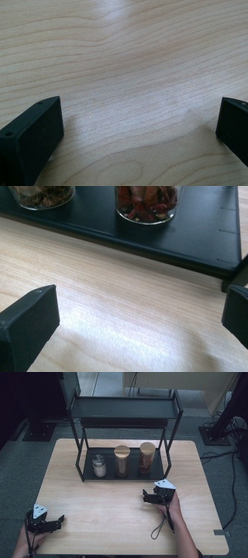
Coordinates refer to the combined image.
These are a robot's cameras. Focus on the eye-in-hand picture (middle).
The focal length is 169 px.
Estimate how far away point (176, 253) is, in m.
0.133
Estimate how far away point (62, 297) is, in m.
0.125
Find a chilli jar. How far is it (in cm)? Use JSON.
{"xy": [148, 204], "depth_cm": 14.5}
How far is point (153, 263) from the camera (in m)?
0.147
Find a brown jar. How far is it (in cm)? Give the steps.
Position in the image: (42, 195)
Endpoints: (15, 198), (70, 198)
Apparent size = 70 - 15 = 55 px
Physical size ≈ 5.5 cm
Distance = focal length × physical size / apparent size = 169 × 5.5 / 55 = 16.9 cm
